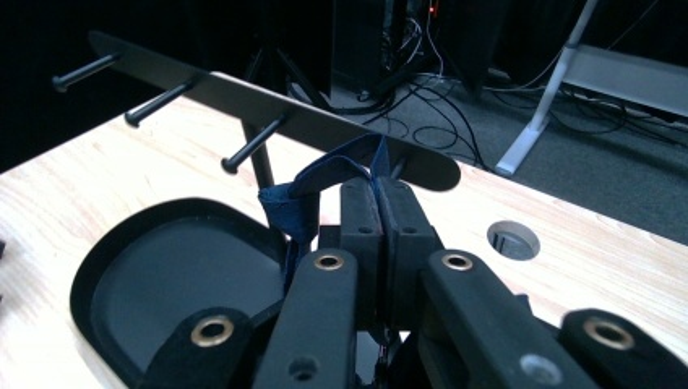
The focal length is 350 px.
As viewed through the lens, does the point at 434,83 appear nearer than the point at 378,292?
No

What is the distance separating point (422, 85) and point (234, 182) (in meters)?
1.605

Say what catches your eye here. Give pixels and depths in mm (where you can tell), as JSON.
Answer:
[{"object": "dark blue fabric strap", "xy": [313, 190]}, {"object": "rack bar", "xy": [268, 104], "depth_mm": 181}]

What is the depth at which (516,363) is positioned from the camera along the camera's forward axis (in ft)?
0.153

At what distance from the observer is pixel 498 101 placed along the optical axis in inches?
67.47

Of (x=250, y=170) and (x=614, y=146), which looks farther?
(x=614, y=146)

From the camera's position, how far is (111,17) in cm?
94.4

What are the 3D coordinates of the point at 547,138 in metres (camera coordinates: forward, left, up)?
(1.504, -0.875, 0.239)

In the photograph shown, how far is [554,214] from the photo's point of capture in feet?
1.217

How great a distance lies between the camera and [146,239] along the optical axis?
1.165 ft

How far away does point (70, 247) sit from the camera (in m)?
0.354

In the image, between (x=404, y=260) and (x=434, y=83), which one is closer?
(x=404, y=260)

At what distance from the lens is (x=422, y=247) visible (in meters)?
0.079

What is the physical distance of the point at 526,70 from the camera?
5.656 feet

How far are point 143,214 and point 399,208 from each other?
0.333m

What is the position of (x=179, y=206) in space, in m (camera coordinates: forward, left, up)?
(0.360, 0.168, -0.013)

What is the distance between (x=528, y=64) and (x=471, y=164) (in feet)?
2.360

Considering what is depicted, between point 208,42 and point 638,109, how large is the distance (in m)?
1.867
